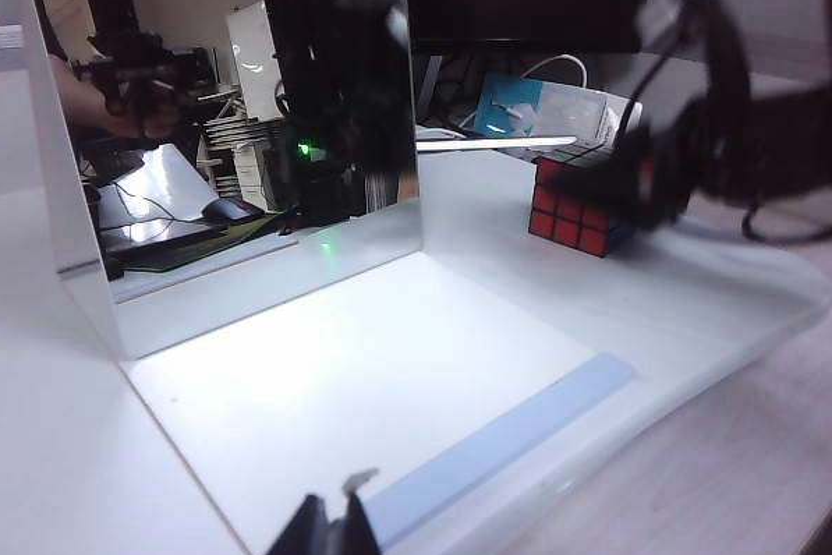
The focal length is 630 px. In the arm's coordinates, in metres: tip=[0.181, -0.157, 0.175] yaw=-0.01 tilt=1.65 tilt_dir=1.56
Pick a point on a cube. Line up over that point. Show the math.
Cube: at (574, 212)
Going straight down, the gripper lands: below the image
Gap right in the image ≈ 0.126 m
Gap up in the image ≈ 0.327 m
Image right, in the arm's axes = (cos(yaw), sin(yaw)) = (cos(-0.01), sin(-0.01)) = (1.000, -0.010)
Image up, in the arm's axes = (-sin(yaw), cos(yaw)) = (0.010, 1.000)
Move = gap right × image right + gap up × image up = 0.126 × (1.000, -0.010) + 0.327 × (0.010, 1.000) = (0.129, 0.326) m
New position = tip + move = (0.181, -0.157) + (0.129, 0.326) = (0.310, 0.169) m
Length of the move = √(0.129² + 0.326²) = 0.351 m
Lined up before the move (within 0.02 m)? 0.351 ≥ 0.02, so no
